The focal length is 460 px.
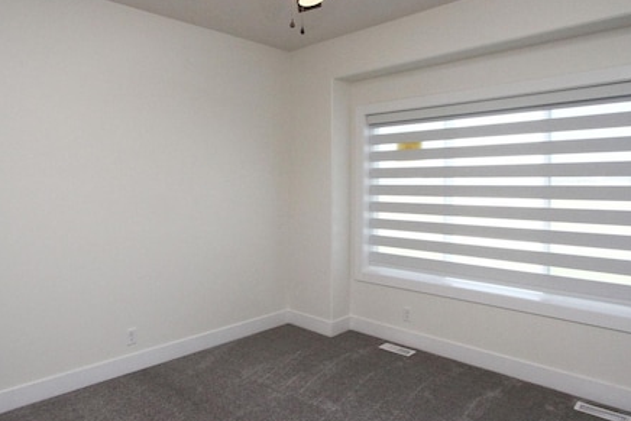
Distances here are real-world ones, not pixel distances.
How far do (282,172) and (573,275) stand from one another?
263 centimetres

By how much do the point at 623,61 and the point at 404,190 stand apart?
1788 millimetres

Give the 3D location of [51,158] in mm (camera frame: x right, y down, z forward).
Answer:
(-1779, -350, 2953)

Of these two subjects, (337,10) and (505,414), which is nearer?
(505,414)

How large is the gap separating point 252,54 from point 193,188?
143 centimetres

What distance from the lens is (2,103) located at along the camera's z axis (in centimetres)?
273

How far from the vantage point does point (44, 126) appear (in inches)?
115

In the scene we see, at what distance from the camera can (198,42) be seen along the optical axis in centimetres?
384

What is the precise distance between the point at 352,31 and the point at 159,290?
275cm

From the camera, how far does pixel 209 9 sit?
347cm

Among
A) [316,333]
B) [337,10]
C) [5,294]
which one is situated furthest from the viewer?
[316,333]

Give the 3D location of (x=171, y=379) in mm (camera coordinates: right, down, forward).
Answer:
(-1067, 1251, 3286)

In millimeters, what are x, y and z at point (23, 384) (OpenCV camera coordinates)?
(-1906, 1135, 2825)

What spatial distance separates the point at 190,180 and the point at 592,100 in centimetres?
300

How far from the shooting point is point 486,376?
3519mm

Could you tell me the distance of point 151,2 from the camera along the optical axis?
329 centimetres

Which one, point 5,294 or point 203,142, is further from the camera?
point 203,142

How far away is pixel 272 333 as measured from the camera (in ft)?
14.3

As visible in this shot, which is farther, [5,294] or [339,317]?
[339,317]

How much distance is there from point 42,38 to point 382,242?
321 centimetres

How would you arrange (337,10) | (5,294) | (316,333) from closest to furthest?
(5,294)
(337,10)
(316,333)

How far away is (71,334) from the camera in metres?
3.08

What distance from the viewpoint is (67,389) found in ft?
9.92
